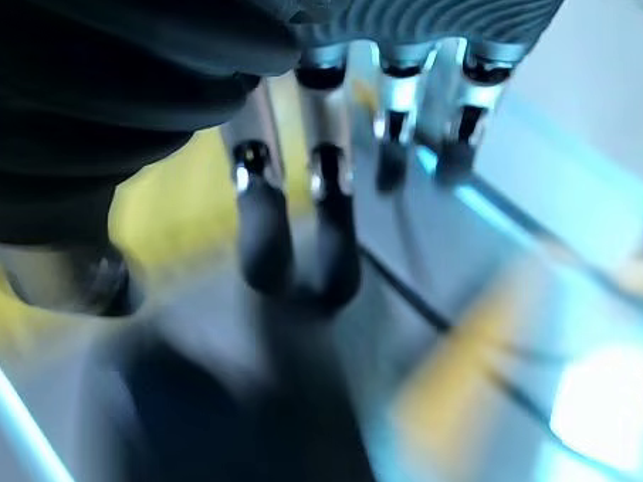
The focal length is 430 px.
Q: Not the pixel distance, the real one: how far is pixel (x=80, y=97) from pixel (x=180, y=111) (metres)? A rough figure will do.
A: 0.02 m
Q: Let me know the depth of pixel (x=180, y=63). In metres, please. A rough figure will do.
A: 0.08 m
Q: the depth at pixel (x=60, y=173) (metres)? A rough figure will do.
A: 0.09 m
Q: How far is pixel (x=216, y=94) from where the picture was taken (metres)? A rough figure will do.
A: 0.09 m
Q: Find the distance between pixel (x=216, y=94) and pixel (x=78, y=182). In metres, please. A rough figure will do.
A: 0.03 m
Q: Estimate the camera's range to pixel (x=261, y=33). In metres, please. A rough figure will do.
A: 0.08 m
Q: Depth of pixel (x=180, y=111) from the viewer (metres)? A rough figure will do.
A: 0.08 m
